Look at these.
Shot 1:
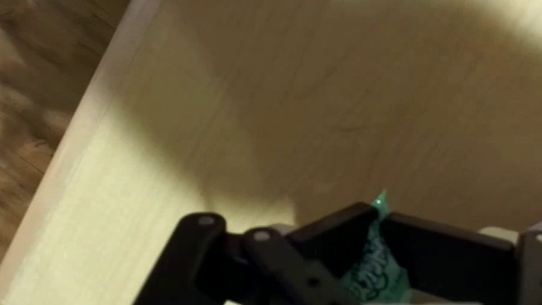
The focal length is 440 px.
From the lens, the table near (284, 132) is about 30cm away.
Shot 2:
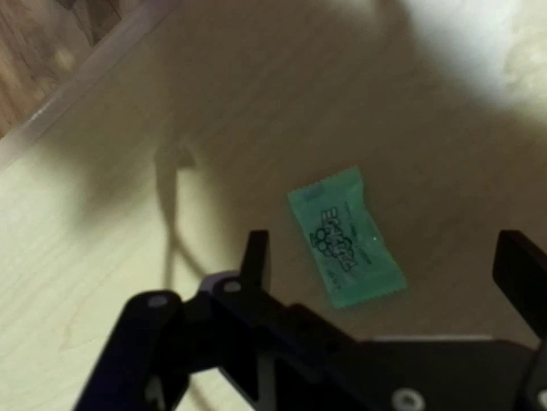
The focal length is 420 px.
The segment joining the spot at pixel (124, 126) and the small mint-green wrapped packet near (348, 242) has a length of 14cm.
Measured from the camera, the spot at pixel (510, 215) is 17cm away.
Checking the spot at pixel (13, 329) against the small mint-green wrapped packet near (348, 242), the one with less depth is the small mint-green wrapped packet near (348, 242).
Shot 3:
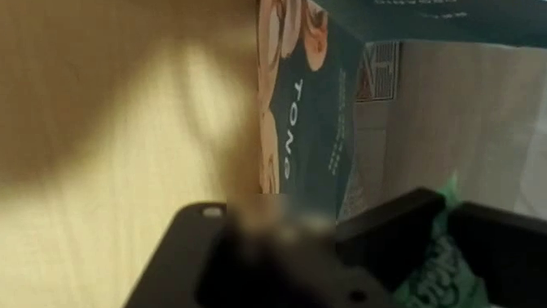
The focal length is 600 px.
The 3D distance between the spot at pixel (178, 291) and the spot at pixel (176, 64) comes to 37cm.
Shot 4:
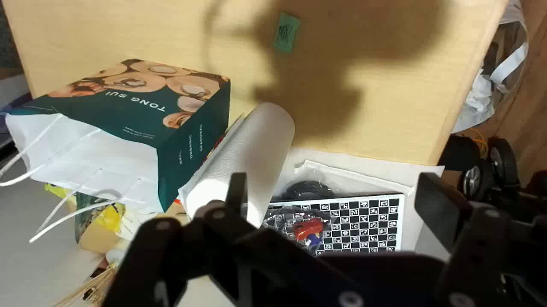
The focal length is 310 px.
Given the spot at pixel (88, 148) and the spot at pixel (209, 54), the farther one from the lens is the spot at pixel (209, 54).
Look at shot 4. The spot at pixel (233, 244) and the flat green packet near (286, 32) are 50cm apart.
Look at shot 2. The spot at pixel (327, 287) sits 19cm from the camera.
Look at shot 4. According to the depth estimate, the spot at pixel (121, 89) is 47cm from the camera.
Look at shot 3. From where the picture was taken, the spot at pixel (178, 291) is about 11cm away.
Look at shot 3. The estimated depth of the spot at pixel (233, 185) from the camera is 50cm.
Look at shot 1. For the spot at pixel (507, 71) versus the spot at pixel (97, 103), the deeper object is the spot at pixel (97, 103).
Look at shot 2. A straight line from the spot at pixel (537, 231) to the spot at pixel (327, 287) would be 9cm long.
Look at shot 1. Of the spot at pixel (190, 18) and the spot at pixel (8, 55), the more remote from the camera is the spot at pixel (8, 55).
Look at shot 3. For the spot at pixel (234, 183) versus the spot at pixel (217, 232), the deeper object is the spot at pixel (234, 183).
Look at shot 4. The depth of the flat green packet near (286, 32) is 54cm.
